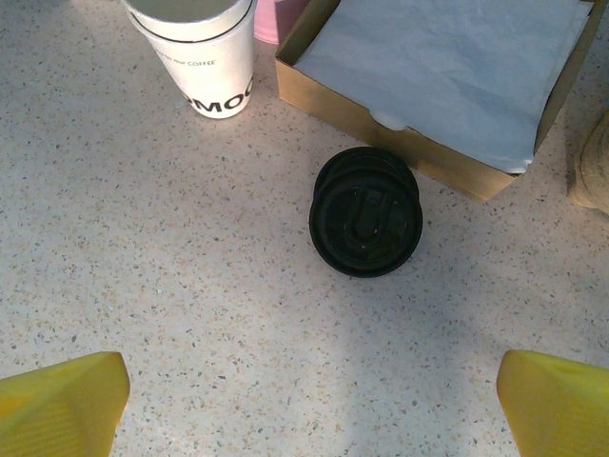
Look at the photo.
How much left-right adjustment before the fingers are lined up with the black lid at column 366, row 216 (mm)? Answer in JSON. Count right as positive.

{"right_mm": 44}

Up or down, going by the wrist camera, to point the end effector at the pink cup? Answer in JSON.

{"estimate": "up"}

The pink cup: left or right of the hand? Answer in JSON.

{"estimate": "left"}

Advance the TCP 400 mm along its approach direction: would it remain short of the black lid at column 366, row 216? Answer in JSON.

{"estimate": false}

